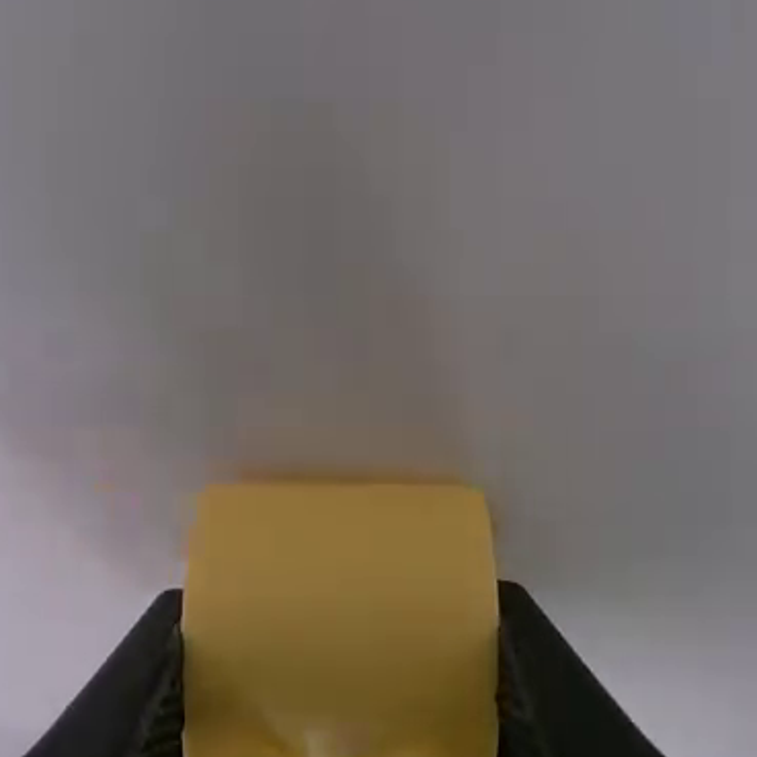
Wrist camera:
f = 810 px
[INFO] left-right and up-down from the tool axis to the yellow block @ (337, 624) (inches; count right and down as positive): (0.0, -0.4)
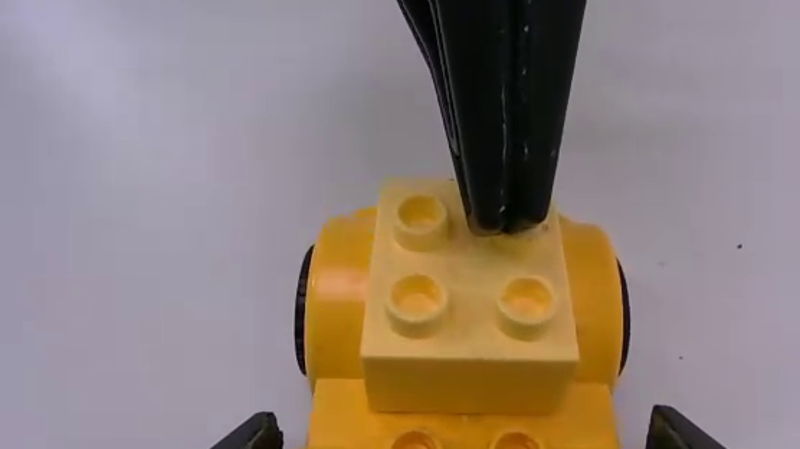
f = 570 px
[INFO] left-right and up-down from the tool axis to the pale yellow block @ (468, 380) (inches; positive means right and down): (0.0, -0.6)
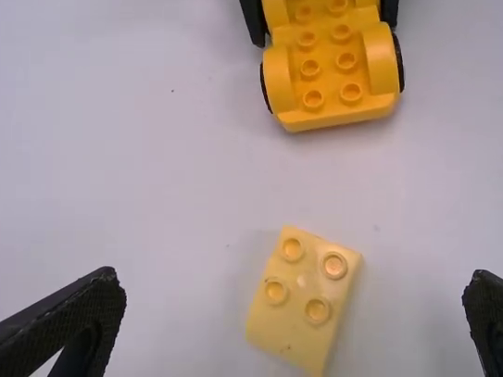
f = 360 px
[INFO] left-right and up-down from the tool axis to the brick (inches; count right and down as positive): (0.2, 1.2)
